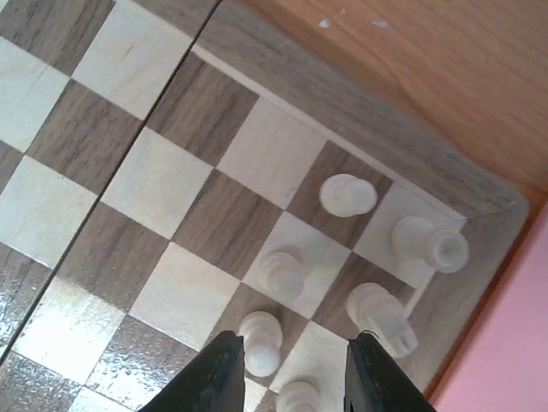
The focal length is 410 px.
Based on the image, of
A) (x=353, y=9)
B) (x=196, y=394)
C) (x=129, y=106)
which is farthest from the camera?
(x=353, y=9)

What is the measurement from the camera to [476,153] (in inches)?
7.05

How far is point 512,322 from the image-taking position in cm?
18.0

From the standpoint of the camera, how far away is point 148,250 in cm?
14.8

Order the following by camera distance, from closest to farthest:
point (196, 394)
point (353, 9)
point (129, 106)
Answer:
1. point (196, 394)
2. point (129, 106)
3. point (353, 9)

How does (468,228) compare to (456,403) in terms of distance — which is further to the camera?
(456,403)

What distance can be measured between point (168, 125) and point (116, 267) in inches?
2.11

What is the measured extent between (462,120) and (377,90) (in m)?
0.041

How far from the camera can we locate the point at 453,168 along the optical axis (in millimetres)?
153

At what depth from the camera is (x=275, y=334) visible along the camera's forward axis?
0.143 metres

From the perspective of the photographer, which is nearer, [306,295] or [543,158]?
[306,295]

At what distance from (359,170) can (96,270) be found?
0.102 m

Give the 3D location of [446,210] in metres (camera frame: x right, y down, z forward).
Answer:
(0.067, 0.002, 0.154)

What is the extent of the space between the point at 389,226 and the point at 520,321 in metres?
0.088

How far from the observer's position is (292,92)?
0.148m

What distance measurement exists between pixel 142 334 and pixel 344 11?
153mm

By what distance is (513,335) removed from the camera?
180mm

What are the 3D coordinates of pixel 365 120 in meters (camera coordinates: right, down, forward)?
(0.034, -0.032, 0.150)

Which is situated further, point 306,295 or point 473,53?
point 473,53

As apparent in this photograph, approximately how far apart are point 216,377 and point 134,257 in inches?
3.43

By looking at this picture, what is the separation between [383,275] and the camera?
15.4cm

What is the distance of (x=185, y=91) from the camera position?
0.146 metres

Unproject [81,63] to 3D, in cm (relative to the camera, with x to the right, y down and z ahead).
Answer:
(-6.6, -4.9, 14.4)
